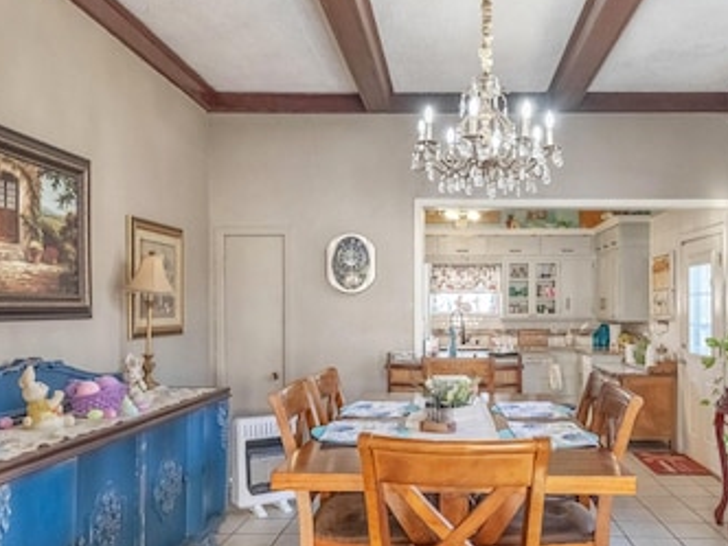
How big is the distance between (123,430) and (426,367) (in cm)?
184

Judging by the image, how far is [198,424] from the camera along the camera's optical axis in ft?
10.6

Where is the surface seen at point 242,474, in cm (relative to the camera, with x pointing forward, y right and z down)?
(401, -71, 125)

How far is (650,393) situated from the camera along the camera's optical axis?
516 centimetres

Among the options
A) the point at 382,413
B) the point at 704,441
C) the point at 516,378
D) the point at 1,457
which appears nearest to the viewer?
the point at 1,457

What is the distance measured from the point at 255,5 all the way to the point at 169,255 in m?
1.61

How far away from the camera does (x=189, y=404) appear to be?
3.09m

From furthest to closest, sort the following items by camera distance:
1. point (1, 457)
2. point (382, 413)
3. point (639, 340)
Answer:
point (639, 340) > point (382, 413) > point (1, 457)

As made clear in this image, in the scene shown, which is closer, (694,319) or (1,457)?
(1,457)

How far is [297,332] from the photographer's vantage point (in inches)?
186

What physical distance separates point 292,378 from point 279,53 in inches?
86.3

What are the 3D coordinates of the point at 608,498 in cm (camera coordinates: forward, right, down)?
(189, 79, 73)

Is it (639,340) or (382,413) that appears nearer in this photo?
(382,413)

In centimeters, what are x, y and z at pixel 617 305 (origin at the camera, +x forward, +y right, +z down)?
(653, 281, 37)

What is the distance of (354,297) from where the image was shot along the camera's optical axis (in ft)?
15.3

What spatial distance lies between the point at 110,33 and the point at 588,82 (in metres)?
2.66

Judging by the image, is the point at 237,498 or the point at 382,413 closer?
the point at 382,413

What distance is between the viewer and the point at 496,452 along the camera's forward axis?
58.1 inches

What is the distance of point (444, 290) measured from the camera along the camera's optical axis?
8.08m

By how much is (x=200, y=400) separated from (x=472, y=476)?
6.46 feet

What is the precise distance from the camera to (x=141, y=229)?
12.4 ft

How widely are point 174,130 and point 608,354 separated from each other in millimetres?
4437

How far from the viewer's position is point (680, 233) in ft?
16.7
